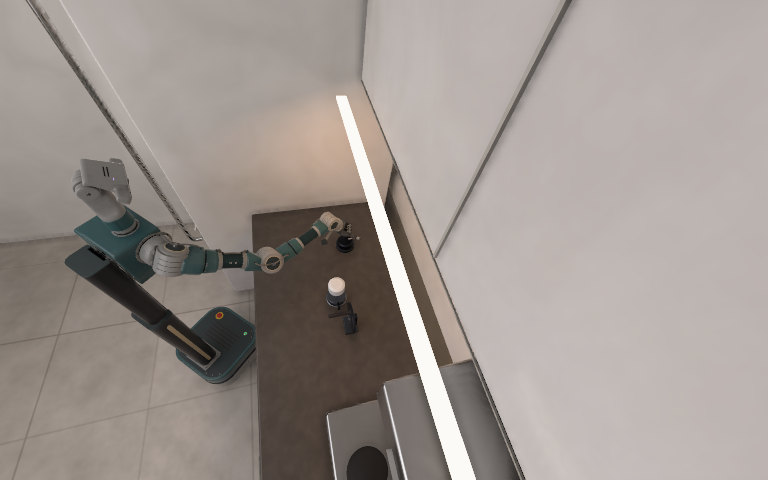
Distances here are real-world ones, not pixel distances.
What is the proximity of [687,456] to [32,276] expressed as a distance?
347.0 cm

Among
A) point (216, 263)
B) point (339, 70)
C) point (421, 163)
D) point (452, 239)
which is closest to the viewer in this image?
point (452, 239)

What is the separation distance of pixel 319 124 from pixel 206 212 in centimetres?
79.9

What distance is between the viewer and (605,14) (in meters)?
0.300

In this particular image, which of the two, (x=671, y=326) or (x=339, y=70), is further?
(x=339, y=70)

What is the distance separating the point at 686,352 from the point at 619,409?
0.115m

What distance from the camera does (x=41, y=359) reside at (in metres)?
1.950

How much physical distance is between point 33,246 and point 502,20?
349.9 centimetres

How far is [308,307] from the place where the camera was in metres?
1.453

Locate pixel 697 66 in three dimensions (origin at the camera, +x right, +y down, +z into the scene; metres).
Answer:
(0.247, -0.137, 0.239)

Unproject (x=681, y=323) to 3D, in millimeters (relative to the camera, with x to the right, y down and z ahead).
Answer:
(268, 75, 274)

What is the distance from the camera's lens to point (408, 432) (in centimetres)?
59.5

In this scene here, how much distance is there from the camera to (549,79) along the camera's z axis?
373 mm

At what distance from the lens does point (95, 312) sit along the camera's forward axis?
215.3 centimetres

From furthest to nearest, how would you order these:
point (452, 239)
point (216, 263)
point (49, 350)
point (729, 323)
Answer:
point (49, 350), point (216, 263), point (452, 239), point (729, 323)

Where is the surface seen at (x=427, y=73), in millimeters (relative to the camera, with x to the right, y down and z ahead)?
(97, -372, 679)

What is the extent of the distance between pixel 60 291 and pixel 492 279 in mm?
3045

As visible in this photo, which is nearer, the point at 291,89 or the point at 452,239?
the point at 452,239

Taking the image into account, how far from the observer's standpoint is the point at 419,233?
1565mm

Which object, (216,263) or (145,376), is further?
(145,376)

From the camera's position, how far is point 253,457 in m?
1.811

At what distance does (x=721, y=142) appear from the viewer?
0.232 metres

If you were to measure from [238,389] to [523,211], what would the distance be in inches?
86.39
